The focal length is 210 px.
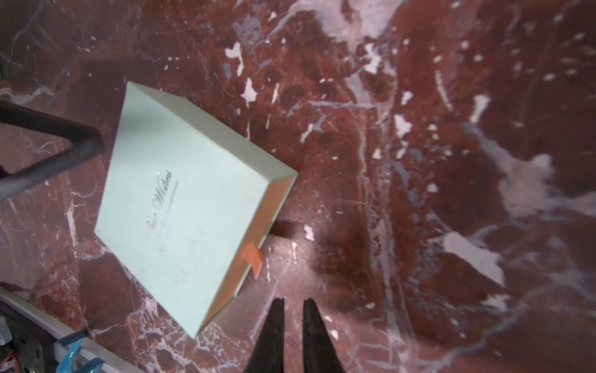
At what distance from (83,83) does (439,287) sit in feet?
0.929

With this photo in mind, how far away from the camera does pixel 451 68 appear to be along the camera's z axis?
9.0 centimetres

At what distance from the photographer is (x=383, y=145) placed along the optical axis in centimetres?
10.1

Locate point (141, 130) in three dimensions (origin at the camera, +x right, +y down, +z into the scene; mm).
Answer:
(-79, -27, 104)

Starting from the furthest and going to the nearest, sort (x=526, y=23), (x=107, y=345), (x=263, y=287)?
(x=107, y=345)
(x=263, y=287)
(x=526, y=23)

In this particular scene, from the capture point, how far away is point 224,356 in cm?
14.9

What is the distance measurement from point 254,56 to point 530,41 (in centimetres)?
11.8

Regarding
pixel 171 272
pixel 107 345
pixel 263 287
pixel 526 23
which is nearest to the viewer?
pixel 526 23

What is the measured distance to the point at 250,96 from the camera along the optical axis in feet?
0.396

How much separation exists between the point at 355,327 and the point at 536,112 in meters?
0.118

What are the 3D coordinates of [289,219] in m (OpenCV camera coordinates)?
(-0.005, 0.018, 0.120)

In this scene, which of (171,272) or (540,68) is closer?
(540,68)

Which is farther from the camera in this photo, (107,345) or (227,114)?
(107,345)

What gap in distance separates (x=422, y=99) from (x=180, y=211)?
0.400ft

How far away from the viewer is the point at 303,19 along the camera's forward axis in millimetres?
107

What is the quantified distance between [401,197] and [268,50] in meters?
0.099

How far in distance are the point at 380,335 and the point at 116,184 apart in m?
0.163

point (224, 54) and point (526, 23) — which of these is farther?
point (224, 54)

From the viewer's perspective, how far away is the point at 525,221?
0.087 meters

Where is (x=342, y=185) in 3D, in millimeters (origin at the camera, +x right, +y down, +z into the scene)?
(23, -1, 109)

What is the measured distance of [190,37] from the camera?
13.0cm

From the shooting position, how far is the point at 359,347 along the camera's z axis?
0.114 metres

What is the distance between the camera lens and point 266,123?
0.119 meters
